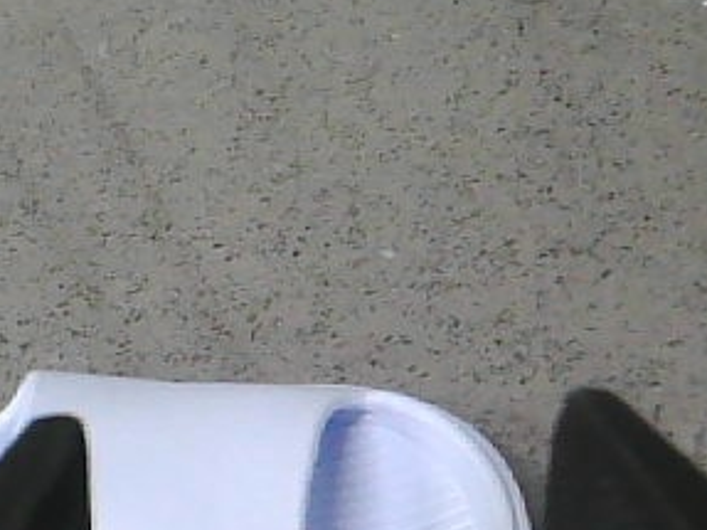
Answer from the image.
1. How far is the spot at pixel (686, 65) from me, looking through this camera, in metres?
That's 0.409 metres.
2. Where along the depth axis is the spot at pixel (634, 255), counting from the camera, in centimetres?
I'd say 35.9 centimetres.
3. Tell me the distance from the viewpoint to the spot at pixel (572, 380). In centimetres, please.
Depth: 33.7 centimetres.
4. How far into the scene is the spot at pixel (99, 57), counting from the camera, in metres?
That's 0.523 metres.
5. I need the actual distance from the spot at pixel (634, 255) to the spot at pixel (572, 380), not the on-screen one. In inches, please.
Roughly 1.9 inches.
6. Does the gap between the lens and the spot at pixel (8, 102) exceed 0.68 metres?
no
